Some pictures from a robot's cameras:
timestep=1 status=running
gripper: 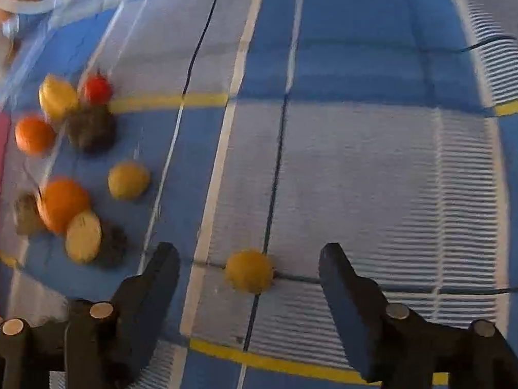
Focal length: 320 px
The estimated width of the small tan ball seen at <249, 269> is 2.7 cm.
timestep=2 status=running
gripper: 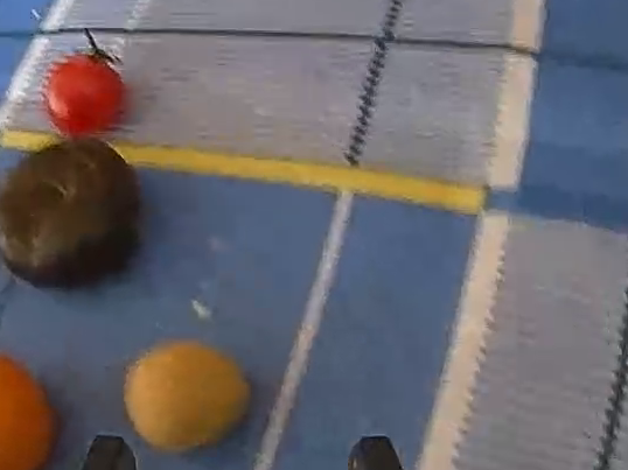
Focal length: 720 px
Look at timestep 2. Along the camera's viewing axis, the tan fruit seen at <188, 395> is 15.8 cm out.
